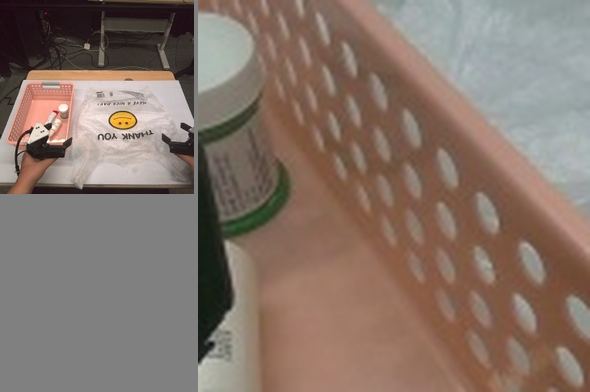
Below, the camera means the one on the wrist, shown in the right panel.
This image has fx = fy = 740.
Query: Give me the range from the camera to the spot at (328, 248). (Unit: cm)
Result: Around 23.0 centimeters.
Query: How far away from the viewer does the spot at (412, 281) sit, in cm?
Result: Around 20.3 centimeters.
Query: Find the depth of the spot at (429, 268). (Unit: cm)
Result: Around 18.7 centimeters.
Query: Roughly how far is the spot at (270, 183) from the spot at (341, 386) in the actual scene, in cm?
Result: Around 7.0 centimeters.
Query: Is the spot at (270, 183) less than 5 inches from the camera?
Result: No.
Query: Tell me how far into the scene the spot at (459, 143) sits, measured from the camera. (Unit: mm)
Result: Around 145 millimeters.
